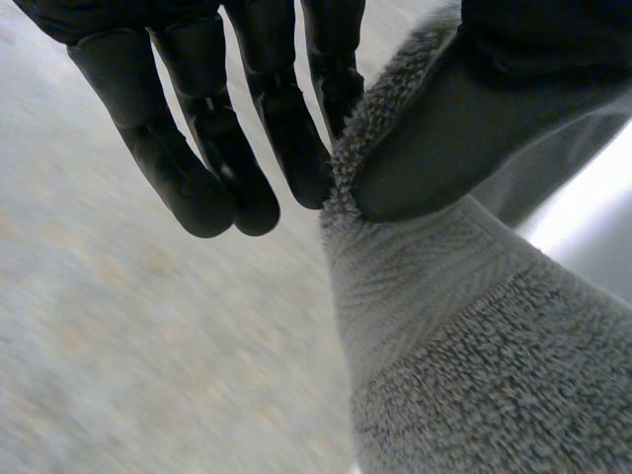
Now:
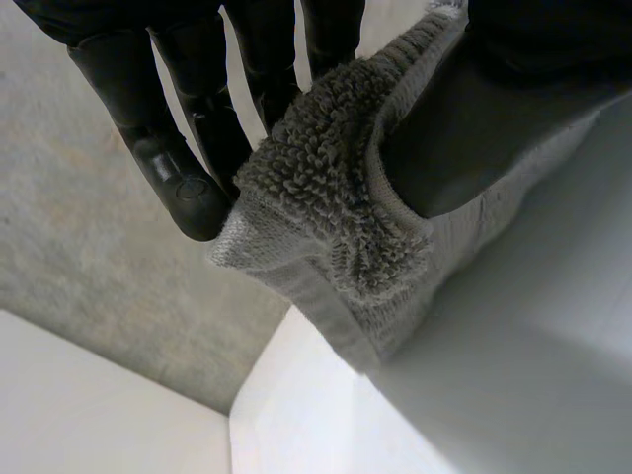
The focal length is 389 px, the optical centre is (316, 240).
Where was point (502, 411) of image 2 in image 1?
out of view
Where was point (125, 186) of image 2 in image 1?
[161, 311]
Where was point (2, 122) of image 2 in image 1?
[41, 220]
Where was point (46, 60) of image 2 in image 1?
[111, 160]
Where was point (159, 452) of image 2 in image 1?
out of view
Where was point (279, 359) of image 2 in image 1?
out of view
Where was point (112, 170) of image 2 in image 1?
[149, 290]
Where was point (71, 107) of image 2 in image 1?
[123, 212]
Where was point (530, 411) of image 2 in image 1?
out of view
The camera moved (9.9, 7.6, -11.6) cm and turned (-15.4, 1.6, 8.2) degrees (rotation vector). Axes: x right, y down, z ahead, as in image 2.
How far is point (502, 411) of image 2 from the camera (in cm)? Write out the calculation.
Same point in image 1: out of view, so can't triangulate
Depth: about 22.6 cm
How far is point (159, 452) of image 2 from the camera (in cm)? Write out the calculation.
Same point in image 1: out of view, so can't triangulate
Depth: about 50.1 cm
